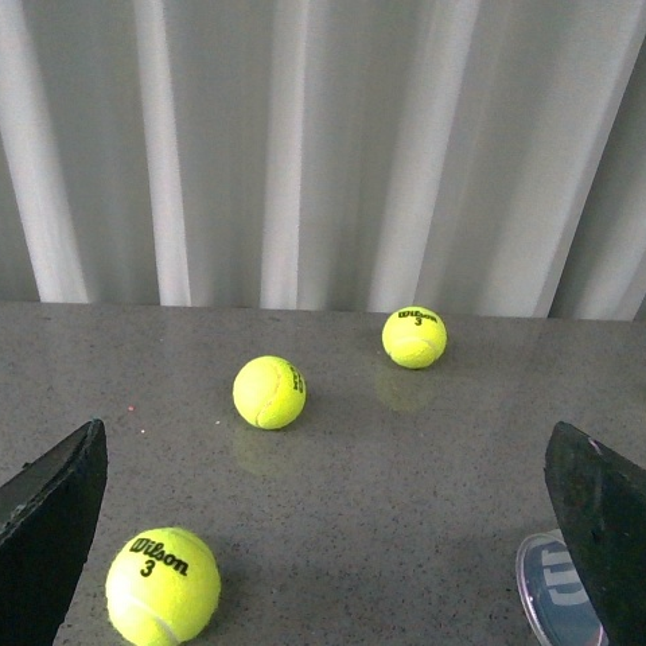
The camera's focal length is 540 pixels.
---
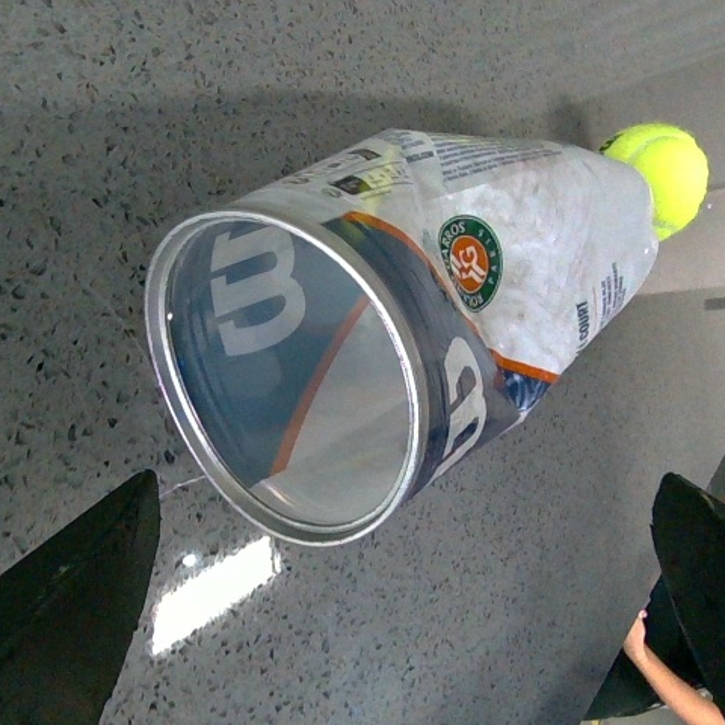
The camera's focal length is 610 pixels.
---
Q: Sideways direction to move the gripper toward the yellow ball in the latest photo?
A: Right
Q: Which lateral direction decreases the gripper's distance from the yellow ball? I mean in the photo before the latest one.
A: Left
